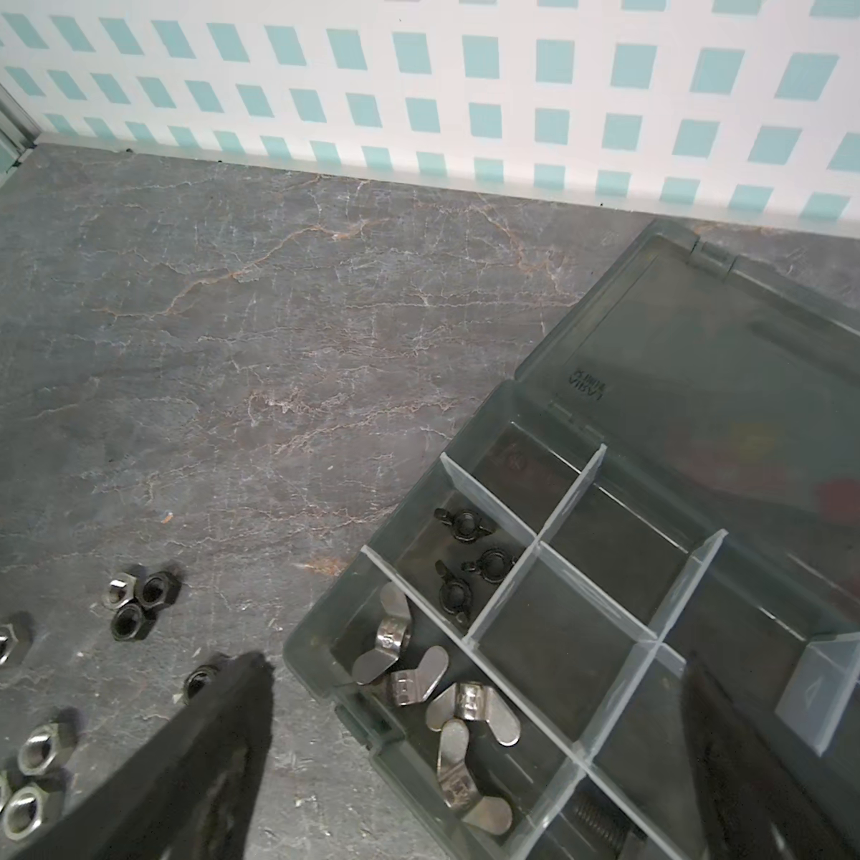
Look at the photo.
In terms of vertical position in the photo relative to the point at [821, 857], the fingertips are further up.
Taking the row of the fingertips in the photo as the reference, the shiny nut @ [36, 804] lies below it.
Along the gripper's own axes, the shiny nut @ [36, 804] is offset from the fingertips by 0.252m left, 0.219m down and 0.088m forward.
